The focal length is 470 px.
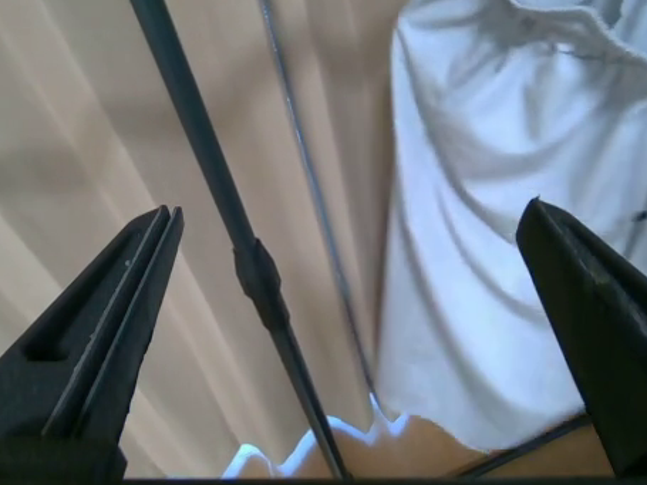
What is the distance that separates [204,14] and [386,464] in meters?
0.92

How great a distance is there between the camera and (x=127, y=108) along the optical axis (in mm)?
504

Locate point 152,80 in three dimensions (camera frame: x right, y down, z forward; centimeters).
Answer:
(-19.1, -18.2, 51.3)

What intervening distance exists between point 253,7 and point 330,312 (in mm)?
471

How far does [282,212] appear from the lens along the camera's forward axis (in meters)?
0.65

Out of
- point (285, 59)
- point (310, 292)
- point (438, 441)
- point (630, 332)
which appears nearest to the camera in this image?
point (630, 332)

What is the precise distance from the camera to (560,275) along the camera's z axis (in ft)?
0.45

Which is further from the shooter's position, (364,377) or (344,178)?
(364,377)

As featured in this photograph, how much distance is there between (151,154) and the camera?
0.54 metres

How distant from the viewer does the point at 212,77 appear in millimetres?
531

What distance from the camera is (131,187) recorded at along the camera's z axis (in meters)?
0.54

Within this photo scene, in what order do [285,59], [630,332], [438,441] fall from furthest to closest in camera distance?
[438,441], [285,59], [630,332]

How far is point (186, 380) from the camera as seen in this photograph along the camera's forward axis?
2.682ft

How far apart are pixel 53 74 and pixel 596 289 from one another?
20.64 inches

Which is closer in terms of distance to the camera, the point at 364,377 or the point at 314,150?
the point at 314,150

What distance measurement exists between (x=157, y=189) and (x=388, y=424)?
773 mm

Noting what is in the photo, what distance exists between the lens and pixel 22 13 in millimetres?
427

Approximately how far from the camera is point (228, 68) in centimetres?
52.0

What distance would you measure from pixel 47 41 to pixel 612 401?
52.7 cm

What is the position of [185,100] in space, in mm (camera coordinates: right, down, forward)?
(-86, -89, 286)

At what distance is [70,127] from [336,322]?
0.49 meters

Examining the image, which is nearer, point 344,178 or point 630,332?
point 630,332

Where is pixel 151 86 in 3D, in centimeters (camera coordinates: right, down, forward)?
(-19.3, -17.6, 51.4)
